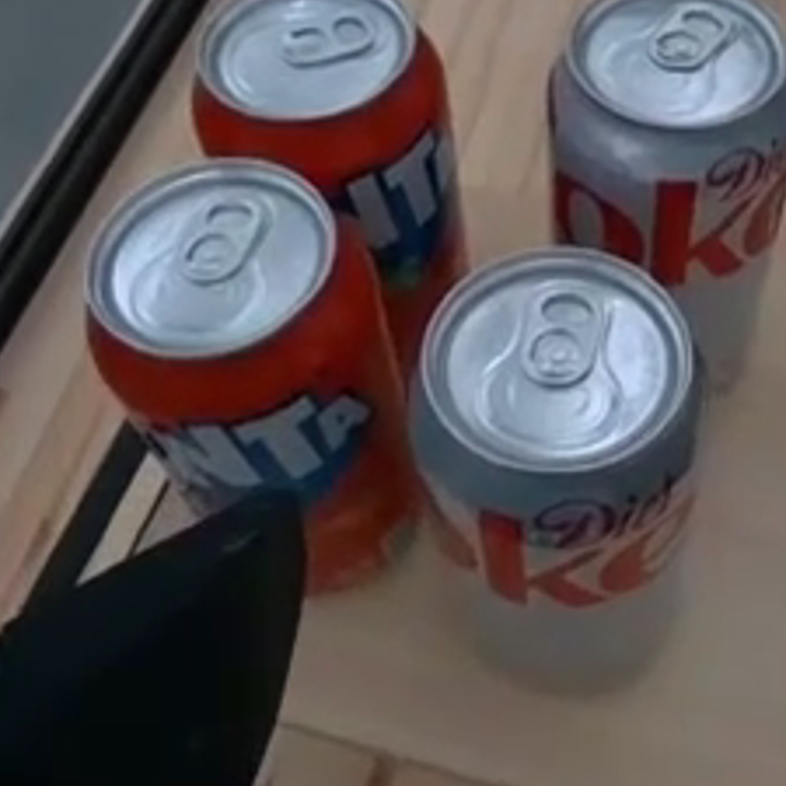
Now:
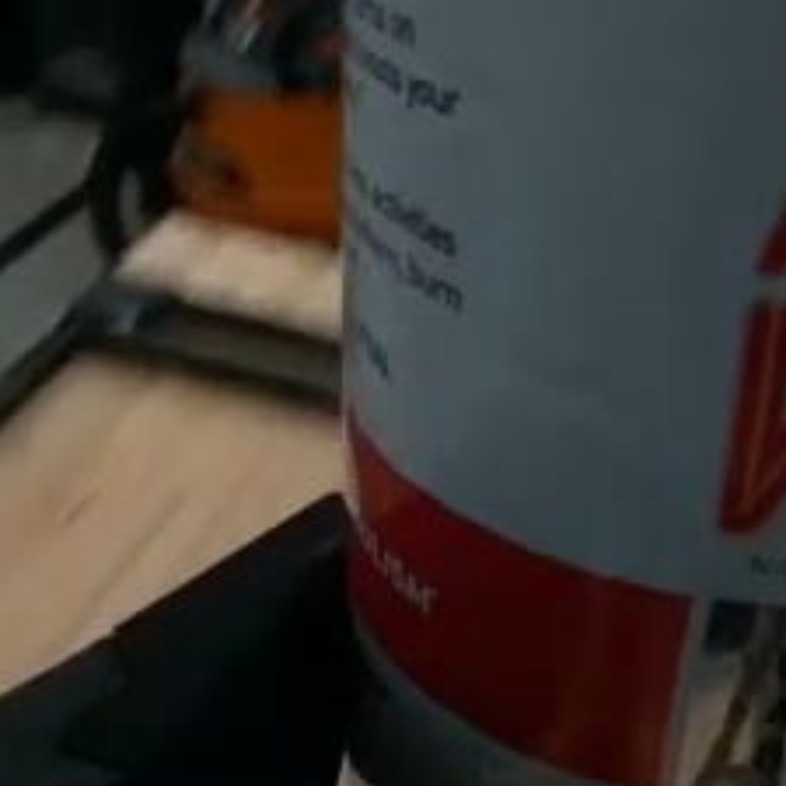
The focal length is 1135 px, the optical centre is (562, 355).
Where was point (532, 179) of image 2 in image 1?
out of view
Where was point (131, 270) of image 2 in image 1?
out of view
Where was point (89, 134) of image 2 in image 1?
out of view
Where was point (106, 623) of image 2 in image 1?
[439, 24]
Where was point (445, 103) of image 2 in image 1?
out of view
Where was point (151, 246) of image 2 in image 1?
out of view
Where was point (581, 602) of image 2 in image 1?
out of view
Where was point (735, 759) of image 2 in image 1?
out of view
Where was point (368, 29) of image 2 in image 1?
out of view
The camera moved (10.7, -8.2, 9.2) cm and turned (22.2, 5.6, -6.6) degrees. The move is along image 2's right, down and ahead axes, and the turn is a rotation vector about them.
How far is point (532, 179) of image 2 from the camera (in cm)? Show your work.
Same point in image 1: out of view, so can't triangulate
Depth by eye ≈ 6.2 cm
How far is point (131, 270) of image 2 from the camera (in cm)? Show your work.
Same point in image 1: out of view, so can't triangulate
Depth by eye ≈ 83.5 cm
